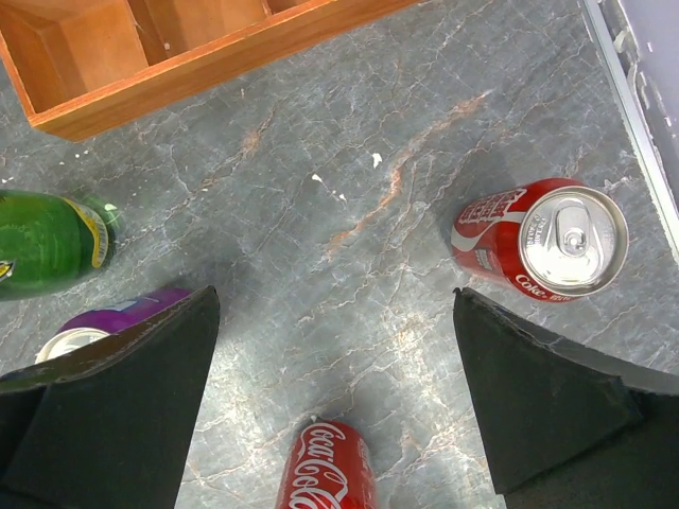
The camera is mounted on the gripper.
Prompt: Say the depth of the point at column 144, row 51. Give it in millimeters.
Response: 263 mm

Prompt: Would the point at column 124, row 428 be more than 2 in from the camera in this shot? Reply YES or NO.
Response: YES

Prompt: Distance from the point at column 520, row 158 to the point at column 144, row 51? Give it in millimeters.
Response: 272 mm

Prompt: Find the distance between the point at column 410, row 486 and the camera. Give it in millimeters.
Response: 324 mm

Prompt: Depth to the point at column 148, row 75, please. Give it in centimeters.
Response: 26.4 cm

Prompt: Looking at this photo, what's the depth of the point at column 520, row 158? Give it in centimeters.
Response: 31.1 cm

